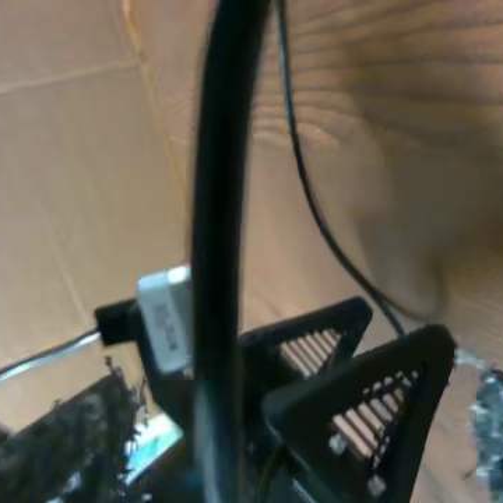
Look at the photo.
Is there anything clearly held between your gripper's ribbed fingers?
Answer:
No, nothing can clearly be seen held between the ribbed fingers.
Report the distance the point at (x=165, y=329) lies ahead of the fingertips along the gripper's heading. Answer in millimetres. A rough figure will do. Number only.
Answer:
86
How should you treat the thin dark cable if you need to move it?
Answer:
Gently, without yanking or snagging it
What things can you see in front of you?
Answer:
Black cables, a pale boxy part, black gripper fingers, a wood-grained surface
